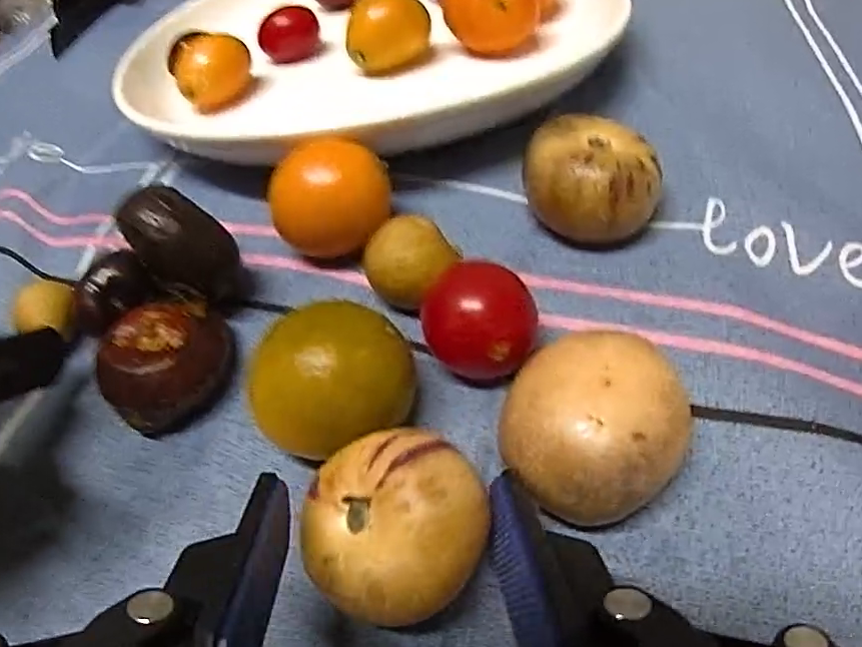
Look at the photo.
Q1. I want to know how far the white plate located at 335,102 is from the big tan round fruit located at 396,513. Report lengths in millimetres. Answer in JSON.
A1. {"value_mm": 206}

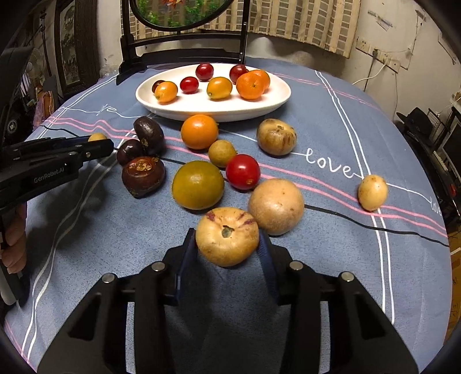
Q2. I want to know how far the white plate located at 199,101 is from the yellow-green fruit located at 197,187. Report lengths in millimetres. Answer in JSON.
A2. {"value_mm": 187}

